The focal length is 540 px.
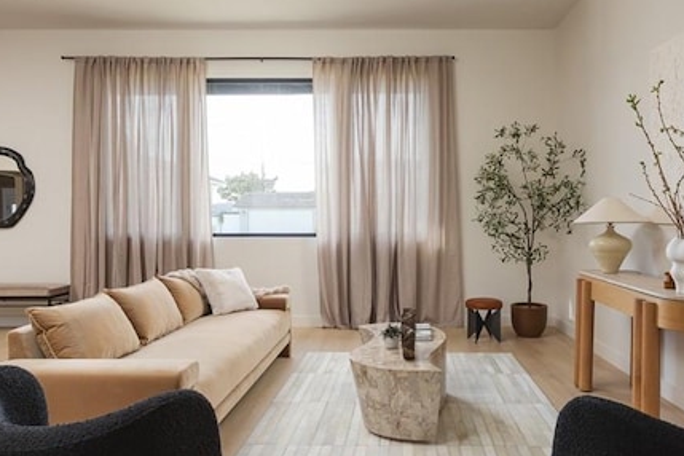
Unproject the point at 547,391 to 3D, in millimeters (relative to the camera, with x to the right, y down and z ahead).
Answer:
(1395, 1104, 3585)

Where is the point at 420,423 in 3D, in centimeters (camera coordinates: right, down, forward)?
(41, 102, 280)

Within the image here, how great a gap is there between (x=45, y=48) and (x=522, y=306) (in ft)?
18.6

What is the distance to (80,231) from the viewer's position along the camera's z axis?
5.90 m

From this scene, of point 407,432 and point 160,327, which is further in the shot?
point 160,327

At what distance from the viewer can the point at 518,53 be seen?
5.69m

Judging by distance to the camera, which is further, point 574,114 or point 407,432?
point 574,114

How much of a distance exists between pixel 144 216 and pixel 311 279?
1874 mm

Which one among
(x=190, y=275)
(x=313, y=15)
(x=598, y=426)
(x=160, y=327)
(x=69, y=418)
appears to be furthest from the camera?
(x=313, y=15)

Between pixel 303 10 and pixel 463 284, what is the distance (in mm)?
3212

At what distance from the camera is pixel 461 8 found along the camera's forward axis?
5.14 meters

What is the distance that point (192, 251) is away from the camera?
5827 mm

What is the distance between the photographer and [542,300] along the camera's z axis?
5.70m

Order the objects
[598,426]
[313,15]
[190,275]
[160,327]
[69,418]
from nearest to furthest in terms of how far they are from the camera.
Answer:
[598,426] → [69,418] → [160,327] → [190,275] → [313,15]

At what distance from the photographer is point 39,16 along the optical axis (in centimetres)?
557

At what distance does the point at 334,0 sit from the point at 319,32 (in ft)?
2.66

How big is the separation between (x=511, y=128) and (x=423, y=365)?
3.61 m

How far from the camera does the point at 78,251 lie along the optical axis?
589 centimetres

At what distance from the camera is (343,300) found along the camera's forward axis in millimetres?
5756

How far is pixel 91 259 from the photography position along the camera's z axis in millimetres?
5851

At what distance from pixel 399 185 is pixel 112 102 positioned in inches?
123

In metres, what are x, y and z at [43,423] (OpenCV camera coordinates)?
(-0.72, 0.48, 1.37)
